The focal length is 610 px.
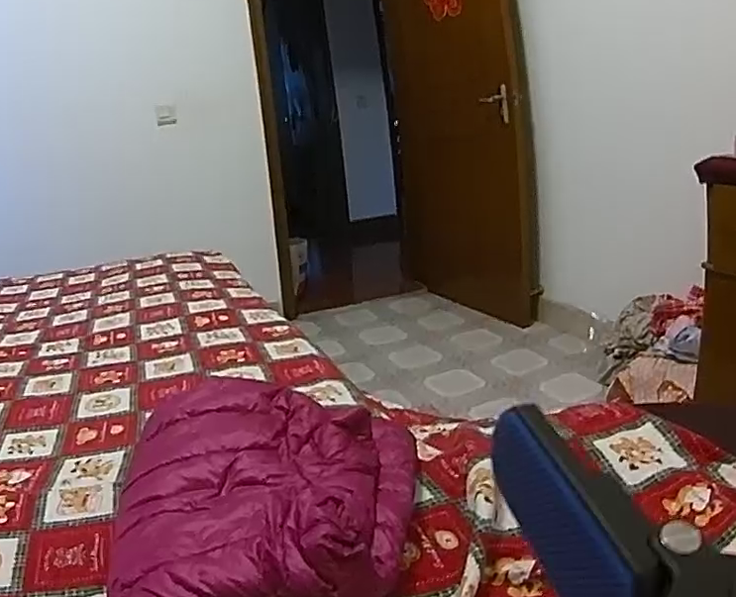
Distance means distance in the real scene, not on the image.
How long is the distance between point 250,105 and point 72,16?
0.88 m

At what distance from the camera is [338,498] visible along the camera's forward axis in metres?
0.43

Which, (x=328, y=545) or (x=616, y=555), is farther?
(x=328, y=545)

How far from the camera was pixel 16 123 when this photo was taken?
2.13m

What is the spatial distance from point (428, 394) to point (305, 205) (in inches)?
88.29

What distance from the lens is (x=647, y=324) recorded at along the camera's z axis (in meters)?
1.76

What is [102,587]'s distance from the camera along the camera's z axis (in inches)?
17.40

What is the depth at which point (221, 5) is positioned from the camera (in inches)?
94.69

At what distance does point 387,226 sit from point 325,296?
1233 mm

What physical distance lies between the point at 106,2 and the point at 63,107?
494 millimetres

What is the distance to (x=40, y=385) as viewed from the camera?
2.708 ft

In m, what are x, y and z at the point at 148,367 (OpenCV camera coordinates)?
(-0.330, 0.110, 0.885)

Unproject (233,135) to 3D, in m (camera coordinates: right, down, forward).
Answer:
(-0.580, -0.715, 2.566)

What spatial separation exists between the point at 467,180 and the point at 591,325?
864 millimetres

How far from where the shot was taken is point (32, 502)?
1.800 feet

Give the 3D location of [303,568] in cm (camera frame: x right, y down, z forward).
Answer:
(-3.5, 17.8, 37.5)

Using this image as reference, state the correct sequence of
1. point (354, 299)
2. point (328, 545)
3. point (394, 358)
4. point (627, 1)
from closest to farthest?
point (328, 545)
point (627, 1)
point (394, 358)
point (354, 299)

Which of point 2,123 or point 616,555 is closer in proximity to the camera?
point 616,555

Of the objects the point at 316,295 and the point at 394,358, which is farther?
the point at 316,295

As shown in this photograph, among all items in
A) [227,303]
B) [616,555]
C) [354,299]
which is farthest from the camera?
[354,299]

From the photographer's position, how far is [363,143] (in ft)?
13.83

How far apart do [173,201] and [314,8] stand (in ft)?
5.82

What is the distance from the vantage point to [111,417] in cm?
73.4
